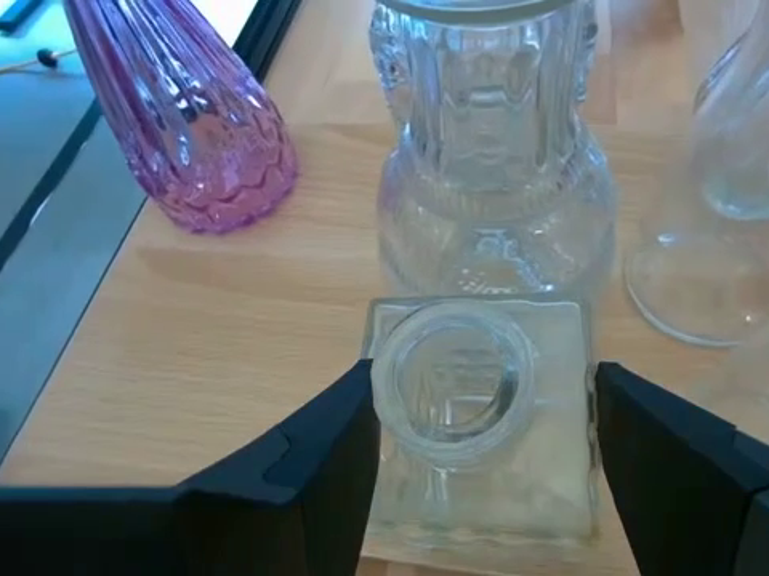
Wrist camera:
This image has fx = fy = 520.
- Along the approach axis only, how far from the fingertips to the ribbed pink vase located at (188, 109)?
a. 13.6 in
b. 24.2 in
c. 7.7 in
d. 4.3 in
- d
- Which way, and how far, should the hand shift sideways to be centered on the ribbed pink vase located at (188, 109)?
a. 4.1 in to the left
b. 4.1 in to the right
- a
